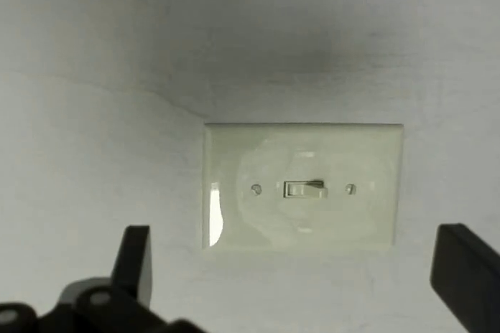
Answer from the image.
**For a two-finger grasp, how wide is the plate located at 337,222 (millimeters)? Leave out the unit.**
83

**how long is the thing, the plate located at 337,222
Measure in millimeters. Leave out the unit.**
123

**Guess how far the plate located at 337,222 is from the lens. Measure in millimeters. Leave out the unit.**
333

